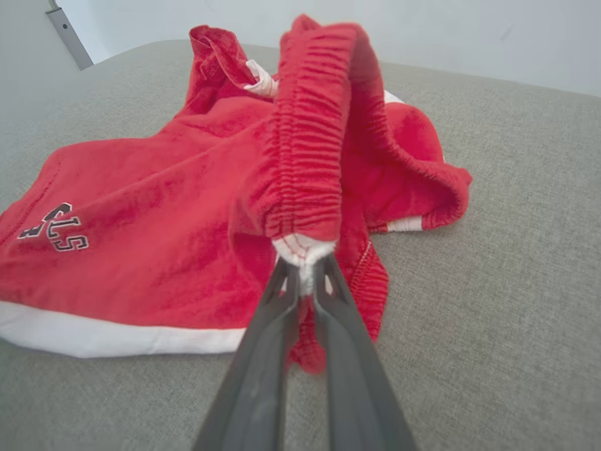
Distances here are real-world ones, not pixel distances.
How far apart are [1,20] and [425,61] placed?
1101mm

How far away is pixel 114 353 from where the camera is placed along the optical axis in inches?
5.93

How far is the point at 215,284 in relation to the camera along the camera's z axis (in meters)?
0.149

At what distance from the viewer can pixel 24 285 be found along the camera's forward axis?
17.5 cm

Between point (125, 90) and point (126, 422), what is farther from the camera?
point (125, 90)

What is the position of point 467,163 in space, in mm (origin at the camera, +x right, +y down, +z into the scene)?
(112, -42, 202)

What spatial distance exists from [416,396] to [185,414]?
0.321ft

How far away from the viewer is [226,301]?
0.471 ft

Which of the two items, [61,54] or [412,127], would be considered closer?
[412,127]

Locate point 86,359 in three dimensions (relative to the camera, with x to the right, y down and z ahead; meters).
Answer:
(-0.110, 0.069, 0.155)

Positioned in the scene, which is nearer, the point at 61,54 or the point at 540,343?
the point at 540,343

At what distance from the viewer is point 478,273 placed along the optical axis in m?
0.146

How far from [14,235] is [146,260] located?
0.118 meters

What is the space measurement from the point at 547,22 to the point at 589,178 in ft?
1.064

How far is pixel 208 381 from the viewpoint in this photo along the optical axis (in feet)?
0.444

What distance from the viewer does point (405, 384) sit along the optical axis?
119mm

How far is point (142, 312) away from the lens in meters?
0.152

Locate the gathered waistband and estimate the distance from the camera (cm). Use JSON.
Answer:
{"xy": [308, 138], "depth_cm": 9.5}
